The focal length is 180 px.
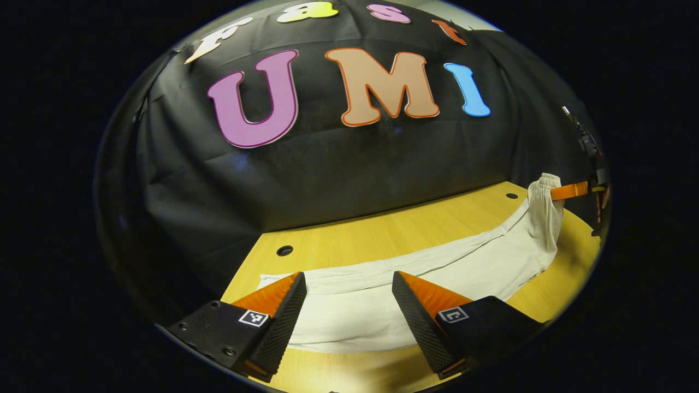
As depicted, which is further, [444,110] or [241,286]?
[444,110]

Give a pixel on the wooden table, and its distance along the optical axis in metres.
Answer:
[382, 232], 0.489 metres

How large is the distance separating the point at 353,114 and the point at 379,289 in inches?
19.29

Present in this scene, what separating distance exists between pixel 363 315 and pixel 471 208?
0.507m

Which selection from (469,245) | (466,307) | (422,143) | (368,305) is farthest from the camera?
(422,143)

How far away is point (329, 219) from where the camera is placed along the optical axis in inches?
23.09

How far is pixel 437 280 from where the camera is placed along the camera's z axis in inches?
10.72

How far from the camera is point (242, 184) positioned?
483 millimetres

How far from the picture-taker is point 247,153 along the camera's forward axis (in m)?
0.440

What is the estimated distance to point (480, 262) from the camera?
275 millimetres

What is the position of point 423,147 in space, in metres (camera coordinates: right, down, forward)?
(0.239, -0.195, 0.508)

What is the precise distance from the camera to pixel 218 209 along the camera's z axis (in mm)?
490

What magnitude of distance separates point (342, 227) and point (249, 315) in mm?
501

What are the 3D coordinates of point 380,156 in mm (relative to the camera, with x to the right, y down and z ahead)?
(92, -150, 508)

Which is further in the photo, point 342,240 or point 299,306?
point 342,240

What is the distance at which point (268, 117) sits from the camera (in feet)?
1.299

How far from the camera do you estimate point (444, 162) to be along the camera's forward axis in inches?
21.09

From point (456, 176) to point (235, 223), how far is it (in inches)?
33.06
